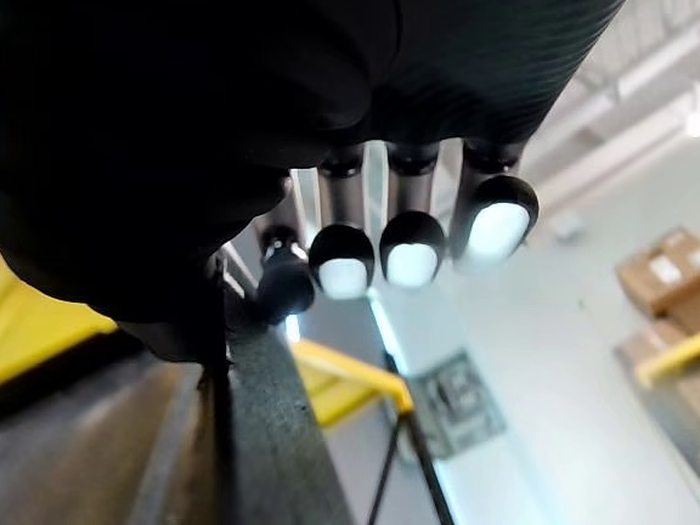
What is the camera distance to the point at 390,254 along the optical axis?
0.127 m

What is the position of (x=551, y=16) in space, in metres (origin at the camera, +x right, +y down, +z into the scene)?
(0.036, -0.044, 0.067)

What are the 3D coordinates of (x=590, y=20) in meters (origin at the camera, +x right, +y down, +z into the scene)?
(0.048, -0.048, 0.074)

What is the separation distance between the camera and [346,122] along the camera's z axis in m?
0.071

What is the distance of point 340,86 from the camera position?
0.208ft

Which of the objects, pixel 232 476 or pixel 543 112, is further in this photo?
pixel 543 112

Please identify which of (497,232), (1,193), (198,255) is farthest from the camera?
(497,232)

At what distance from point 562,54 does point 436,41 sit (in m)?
0.034

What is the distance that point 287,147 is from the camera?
0.066 m

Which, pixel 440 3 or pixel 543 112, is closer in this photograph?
pixel 440 3

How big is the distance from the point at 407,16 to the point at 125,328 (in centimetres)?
8.3

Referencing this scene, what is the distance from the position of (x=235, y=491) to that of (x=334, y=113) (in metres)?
0.072

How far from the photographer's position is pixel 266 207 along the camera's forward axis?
7.4 cm

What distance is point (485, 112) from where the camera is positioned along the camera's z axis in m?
0.086

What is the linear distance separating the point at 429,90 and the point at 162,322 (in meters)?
0.076

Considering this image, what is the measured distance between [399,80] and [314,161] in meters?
0.023

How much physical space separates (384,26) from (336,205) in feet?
0.241

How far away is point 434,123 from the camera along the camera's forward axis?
3.39 inches

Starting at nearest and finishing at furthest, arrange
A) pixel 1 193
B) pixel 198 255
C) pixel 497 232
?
pixel 1 193 → pixel 198 255 → pixel 497 232

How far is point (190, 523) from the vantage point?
0.068 m

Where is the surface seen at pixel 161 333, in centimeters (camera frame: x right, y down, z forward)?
(-4.3, 1.7, 8.4)

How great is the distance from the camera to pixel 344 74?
0.062 m
